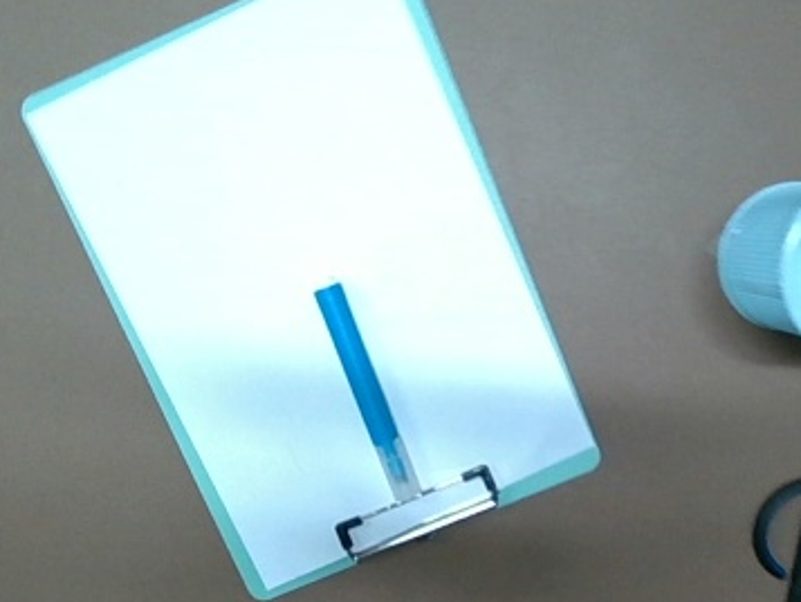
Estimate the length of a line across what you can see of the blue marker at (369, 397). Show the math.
Real span: about 12.9 cm
Opposite edges: (327, 288), (410, 500)
Span in pixels = sqrt((410 - 327)^2 + (500 - 288)^2) = 228 px
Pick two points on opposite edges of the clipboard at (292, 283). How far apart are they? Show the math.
Real span: about 22.3 cm
Opposite edges: (132, 349), (500, 199)
Span in pixels = sqrt((500 - 132)^2 + (349 - 199)^2) = 397 px
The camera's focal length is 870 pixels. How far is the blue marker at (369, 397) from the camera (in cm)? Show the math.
Distance = focal length * real span / span in pixels = 870 * 12.9 / 228 = 49.2 cm
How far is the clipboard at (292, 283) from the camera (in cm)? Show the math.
Distance = focal length * real span / span in pixels = 870 * 22.3 / 397 = 48.9 cm
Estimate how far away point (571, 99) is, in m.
0.468
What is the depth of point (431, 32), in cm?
46.0
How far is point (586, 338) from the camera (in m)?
0.491
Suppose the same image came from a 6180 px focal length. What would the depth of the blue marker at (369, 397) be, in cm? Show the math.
Distance = focal length * real span / span in pixels = 6180 * 12.9 / 228 = 349.7 cm
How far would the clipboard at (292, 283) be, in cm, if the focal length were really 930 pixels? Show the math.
Distance = focal length * real span / span in pixels = 930 * 22.3 / 397 = 52.2 cm
